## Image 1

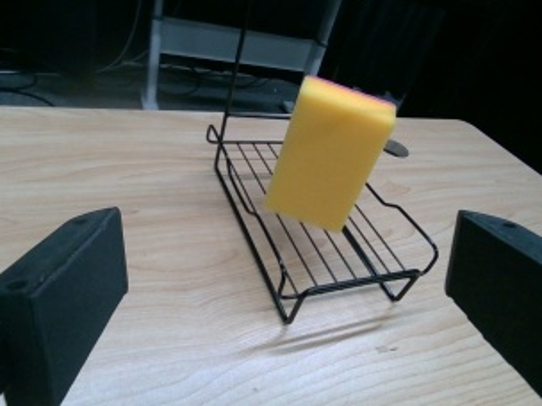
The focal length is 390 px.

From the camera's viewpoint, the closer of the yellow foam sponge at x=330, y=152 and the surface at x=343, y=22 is the yellow foam sponge at x=330, y=152.
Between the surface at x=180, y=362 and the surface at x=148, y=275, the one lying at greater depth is the surface at x=148, y=275.
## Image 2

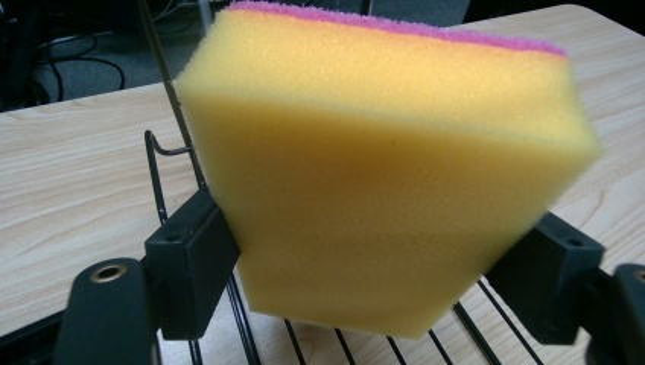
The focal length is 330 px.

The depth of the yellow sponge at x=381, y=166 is 0.052 meters.
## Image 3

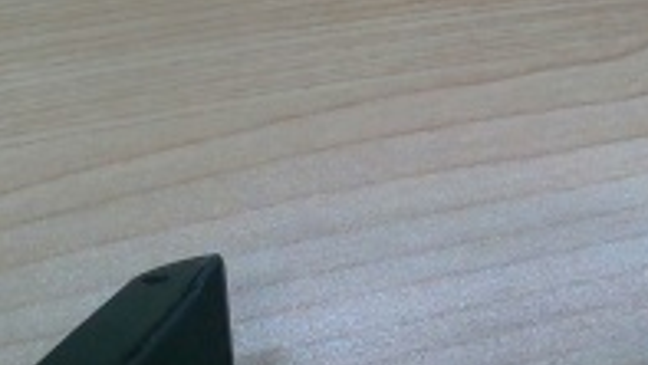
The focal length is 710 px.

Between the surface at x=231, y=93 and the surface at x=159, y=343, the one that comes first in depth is the surface at x=159, y=343.
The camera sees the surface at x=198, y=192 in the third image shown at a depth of 0.125 meters.
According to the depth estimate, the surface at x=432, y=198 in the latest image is 0.119 meters from the camera.
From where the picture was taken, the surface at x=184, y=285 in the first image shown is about 0.289 meters away.
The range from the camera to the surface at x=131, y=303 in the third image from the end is 0.265 meters.
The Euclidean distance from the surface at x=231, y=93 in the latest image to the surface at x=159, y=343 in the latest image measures 0.072 meters.
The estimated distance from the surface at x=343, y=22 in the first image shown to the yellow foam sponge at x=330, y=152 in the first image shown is 1.666 meters.
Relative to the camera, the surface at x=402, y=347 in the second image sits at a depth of 0.163 meters.
